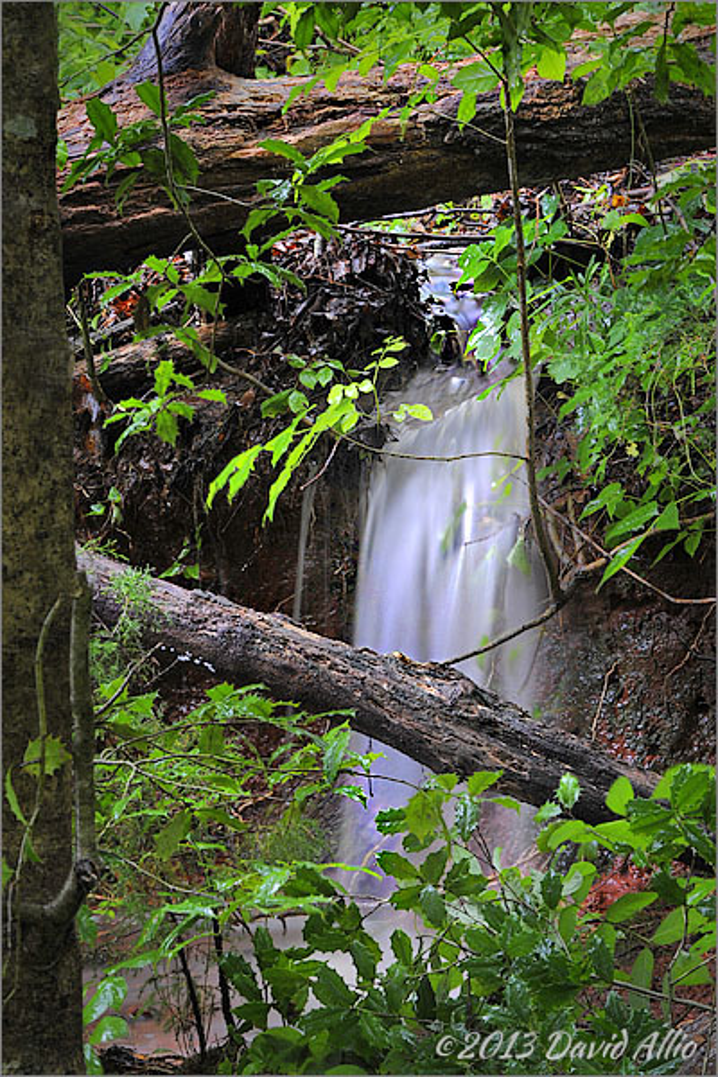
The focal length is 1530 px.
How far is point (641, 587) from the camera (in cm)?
520.2
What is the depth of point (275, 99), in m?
4.432
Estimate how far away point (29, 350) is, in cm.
286.0
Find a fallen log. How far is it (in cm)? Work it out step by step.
Position in the image: (376, 693)
Edges: (79, 559), (645, 796)
Apparent span = √((645 - 79)² + (796 - 559)²) = 614 px
Real span ≈ 176.0 cm
Depth = focal length × real span / apparent span = 1530 × 176.0 / 614 = 438.6 cm
